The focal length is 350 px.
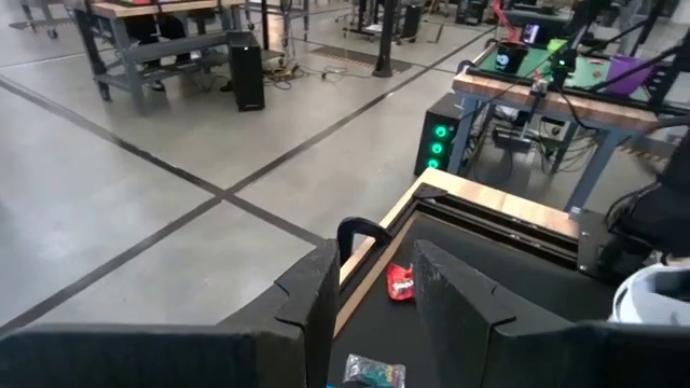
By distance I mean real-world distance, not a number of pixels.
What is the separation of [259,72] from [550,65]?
241.6 cm

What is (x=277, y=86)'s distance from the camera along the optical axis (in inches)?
153.14

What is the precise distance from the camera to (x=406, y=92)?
3.996 meters

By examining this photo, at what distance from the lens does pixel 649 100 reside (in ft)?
4.582

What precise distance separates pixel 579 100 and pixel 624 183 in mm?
1543

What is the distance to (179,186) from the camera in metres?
2.264

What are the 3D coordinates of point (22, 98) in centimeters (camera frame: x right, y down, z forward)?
(-304.7, -92.3, 323.9)

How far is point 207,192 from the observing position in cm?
222.4

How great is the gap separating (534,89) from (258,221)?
60.72 inches

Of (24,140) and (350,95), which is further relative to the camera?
(350,95)

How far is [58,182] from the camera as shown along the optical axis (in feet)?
7.317

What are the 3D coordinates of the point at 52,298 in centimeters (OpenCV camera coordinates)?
(-129.9, 44.5, 152.0)

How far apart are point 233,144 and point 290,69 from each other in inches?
75.21

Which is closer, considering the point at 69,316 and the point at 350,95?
the point at 69,316

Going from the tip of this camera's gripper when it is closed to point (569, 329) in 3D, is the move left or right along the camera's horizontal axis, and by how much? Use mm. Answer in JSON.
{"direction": "right", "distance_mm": 19}

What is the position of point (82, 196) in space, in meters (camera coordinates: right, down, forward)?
(-1.631, -0.002, 2.128)

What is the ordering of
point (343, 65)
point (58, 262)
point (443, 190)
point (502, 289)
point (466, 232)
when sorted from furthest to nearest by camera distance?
point (343, 65), point (58, 262), point (443, 190), point (466, 232), point (502, 289)

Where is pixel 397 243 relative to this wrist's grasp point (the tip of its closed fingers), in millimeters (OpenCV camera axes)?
(82, 66, 533)

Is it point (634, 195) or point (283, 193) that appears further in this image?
point (283, 193)

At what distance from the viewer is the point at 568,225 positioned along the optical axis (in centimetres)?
71.7

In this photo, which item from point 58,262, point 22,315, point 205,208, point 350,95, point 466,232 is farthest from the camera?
point 350,95

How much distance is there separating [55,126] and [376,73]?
3351 millimetres

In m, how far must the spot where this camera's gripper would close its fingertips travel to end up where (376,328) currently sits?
0.430

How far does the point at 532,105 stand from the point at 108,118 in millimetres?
3274

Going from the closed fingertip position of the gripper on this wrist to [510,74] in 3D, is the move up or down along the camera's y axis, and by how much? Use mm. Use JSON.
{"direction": "up", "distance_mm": 603}

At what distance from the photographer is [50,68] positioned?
394.1 cm

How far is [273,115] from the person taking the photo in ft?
10.648
